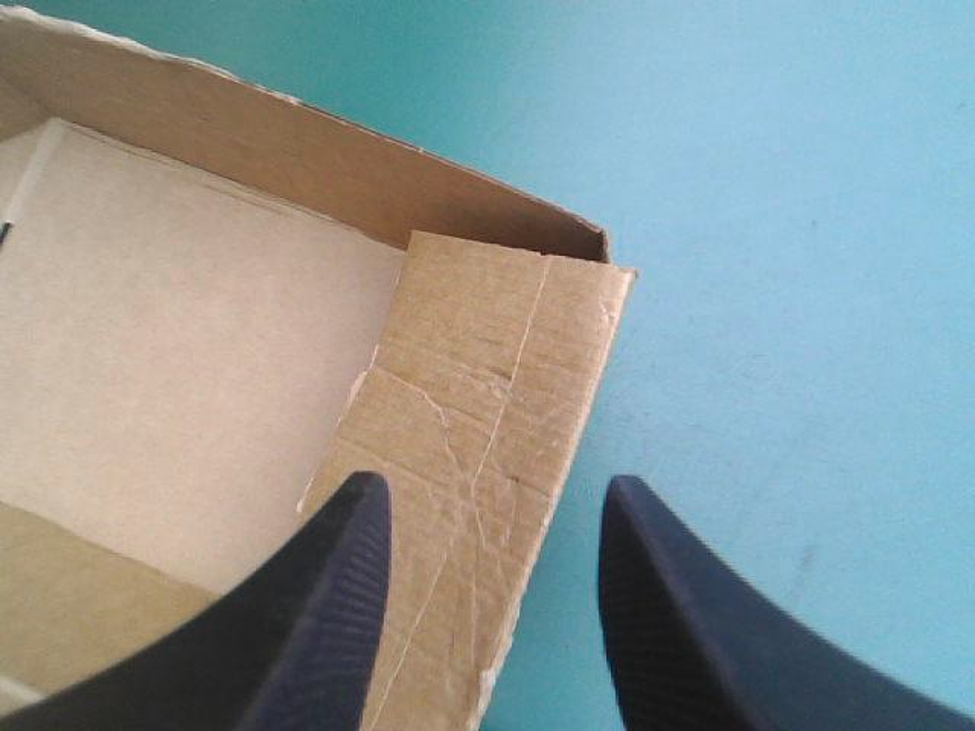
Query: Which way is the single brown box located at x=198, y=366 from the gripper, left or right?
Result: left
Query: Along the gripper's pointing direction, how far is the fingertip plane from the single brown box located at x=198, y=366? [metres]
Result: 0.207 m
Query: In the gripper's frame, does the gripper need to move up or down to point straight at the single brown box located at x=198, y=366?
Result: down
